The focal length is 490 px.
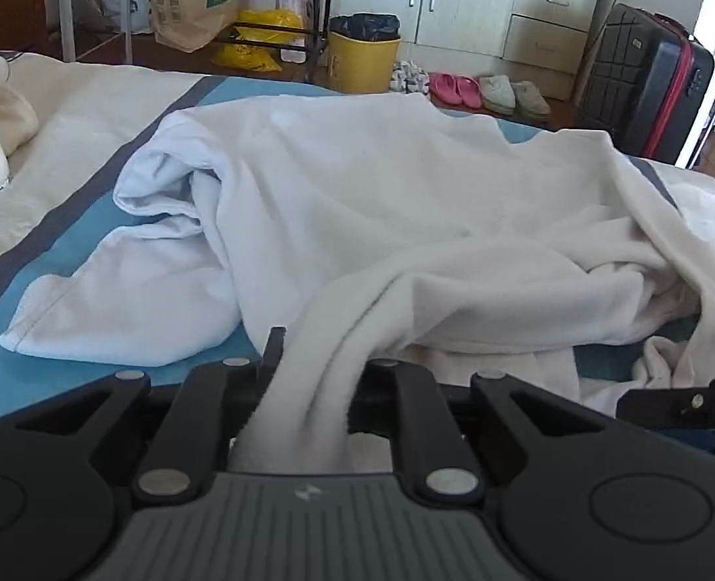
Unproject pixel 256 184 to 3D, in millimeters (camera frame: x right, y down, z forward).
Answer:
(-62, -66, 295)

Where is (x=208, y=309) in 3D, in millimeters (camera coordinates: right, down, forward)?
(-83, 12, 268)

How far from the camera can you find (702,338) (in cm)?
23.3

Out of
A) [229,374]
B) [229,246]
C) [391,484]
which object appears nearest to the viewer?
[391,484]

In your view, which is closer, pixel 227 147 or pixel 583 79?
pixel 227 147

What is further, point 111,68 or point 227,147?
point 111,68

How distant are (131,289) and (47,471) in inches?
9.34

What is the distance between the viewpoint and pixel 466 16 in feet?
5.18

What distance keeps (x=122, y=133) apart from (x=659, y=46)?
3.738ft

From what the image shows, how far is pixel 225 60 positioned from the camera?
5.133 feet

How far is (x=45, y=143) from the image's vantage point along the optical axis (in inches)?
15.98

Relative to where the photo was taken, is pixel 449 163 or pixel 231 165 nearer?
pixel 231 165

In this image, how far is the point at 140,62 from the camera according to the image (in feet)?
4.63

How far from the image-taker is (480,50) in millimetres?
1676

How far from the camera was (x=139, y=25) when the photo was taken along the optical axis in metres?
1.33

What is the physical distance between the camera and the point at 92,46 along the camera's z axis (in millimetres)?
1251

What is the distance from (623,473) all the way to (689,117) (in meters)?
1.31

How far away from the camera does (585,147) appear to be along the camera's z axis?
1.454ft

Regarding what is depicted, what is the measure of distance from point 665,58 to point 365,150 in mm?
979

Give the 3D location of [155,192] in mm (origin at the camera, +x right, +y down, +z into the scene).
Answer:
(-139, -66, 312)

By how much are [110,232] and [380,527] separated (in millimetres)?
346

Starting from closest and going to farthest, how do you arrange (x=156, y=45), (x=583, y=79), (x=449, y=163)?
(x=449, y=163)
(x=156, y=45)
(x=583, y=79)

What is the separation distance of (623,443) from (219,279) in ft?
0.79
